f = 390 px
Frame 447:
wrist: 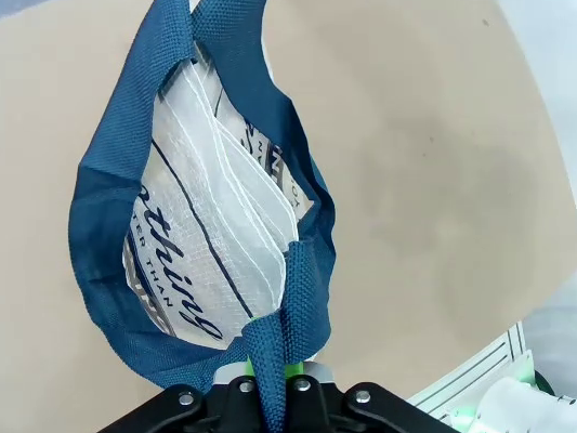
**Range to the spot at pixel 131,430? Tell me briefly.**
Maybe 8.3 cm.

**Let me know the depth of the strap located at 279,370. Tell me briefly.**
Roughly 10.8 cm from the viewpoint.

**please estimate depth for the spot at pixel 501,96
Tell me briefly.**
54.8 cm or so.

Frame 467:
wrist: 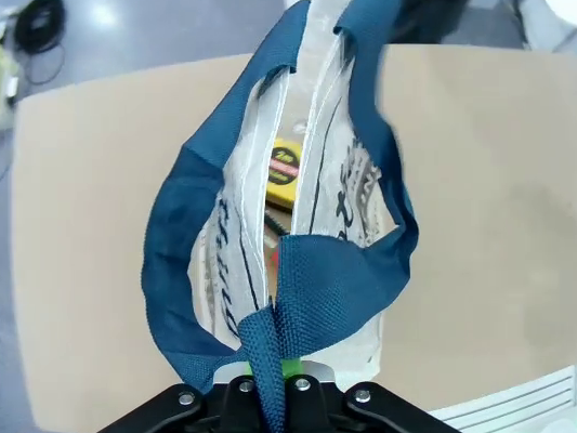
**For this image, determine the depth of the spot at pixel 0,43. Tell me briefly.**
It's roughly 152.5 cm from the lens.

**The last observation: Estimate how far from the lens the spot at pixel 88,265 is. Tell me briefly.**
About 51.3 cm from the camera.

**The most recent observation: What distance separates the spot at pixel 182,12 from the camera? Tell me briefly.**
Roughly 160.8 cm.

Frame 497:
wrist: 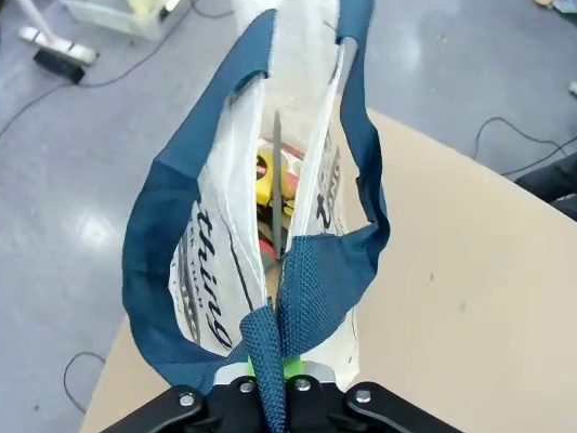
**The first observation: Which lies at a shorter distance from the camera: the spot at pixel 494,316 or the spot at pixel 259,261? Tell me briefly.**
The spot at pixel 259,261 is closest.

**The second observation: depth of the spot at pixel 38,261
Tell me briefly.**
Close to 51.1 cm.

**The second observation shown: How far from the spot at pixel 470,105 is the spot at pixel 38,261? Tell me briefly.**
They're about 73.5 cm apart.

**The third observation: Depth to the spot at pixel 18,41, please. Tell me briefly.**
Roughly 147.8 cm.

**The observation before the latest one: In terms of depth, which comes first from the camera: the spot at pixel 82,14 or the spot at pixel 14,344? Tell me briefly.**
The spot at pixel 14,344, by the look of it.

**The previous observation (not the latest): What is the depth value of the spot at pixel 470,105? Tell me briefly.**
About 59.4 cm.

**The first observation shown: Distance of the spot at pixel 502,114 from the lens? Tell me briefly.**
It's 54.2 cm away.

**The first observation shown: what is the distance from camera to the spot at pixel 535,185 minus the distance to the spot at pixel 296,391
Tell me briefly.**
It's 44.4 cm farther away.

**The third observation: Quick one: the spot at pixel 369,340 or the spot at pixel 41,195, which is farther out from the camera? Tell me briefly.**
I'd go with the spot at pixel 41,195.

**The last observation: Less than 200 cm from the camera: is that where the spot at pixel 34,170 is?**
yes

